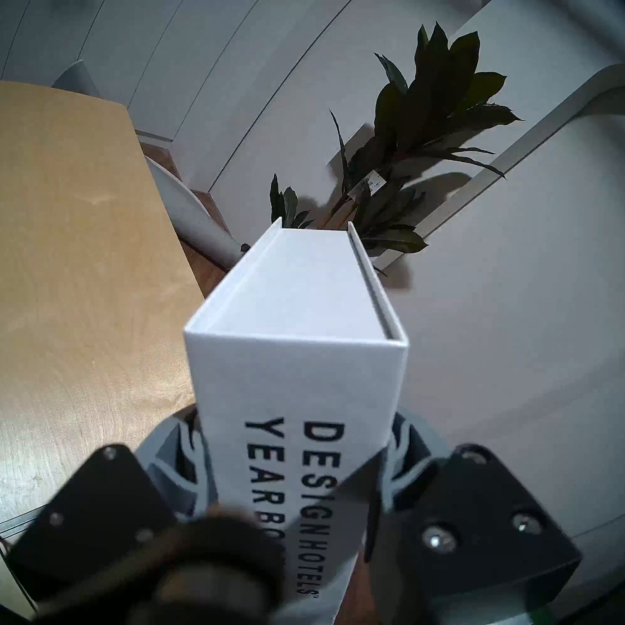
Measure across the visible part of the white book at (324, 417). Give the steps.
Actual size: about 5.1 cm
Edges: (205, 441), (396, 404)
Apparent size = sqrt((396 - 205)^2 + (441 - 404)^2) = 195 px
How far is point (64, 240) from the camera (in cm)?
46.7
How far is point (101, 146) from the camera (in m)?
0.643
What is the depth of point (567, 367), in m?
0.981
